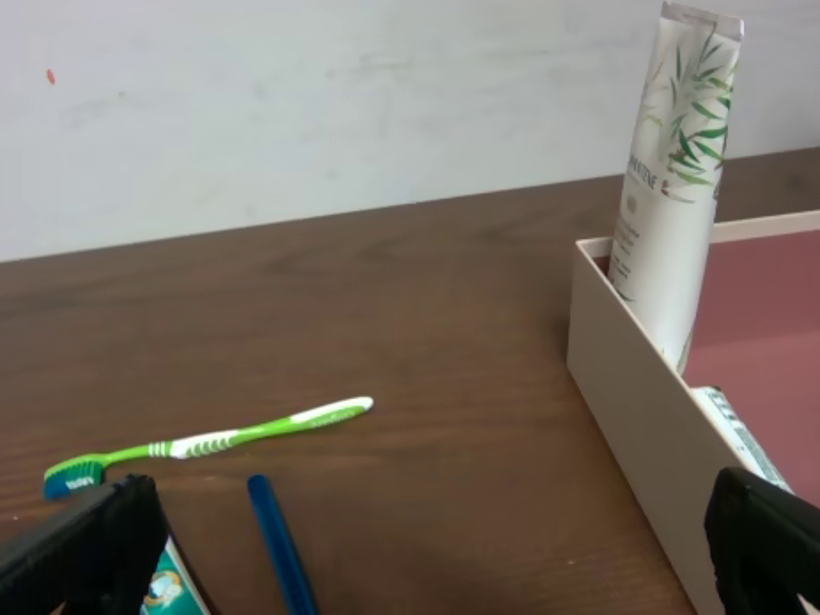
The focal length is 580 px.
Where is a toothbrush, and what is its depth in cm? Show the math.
Pixel: (75, 474)
Endpoints: (44, 484), (362, 397)
Size in pixels = √((362 - 44)² + (484 - 397)²) = 330 px
Actual size ≈ 18.0 cm
Depth = focal length × actual size / size in pixels = 580 × 18.0 / 330 = 31.6 cm
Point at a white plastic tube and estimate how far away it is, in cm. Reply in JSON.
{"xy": [666, 217], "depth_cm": 25.8}
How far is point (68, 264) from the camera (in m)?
0.560
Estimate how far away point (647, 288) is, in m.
0.280
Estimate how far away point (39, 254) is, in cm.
58.0
